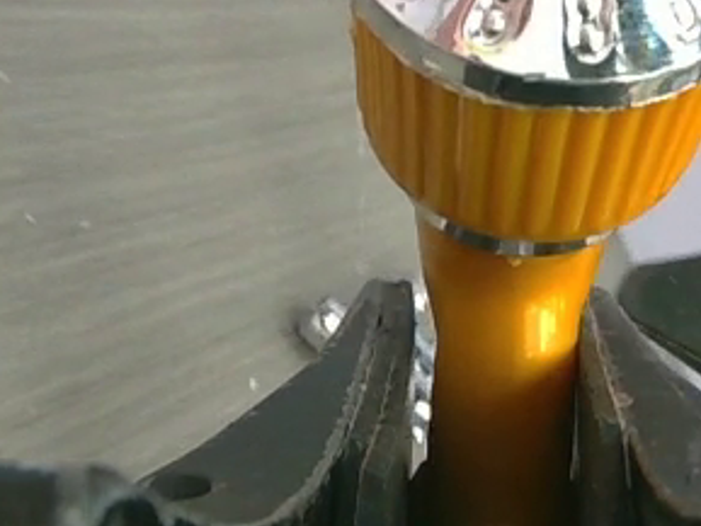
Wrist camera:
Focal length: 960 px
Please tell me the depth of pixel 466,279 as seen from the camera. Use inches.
4.1 inches.
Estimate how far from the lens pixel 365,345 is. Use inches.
4.8 inches.
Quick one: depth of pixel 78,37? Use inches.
16.0 inches.
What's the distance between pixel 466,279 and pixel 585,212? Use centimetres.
1.8 centimetres.
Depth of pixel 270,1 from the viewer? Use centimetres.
50.0 centimetres.
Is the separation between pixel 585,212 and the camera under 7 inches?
Yes.
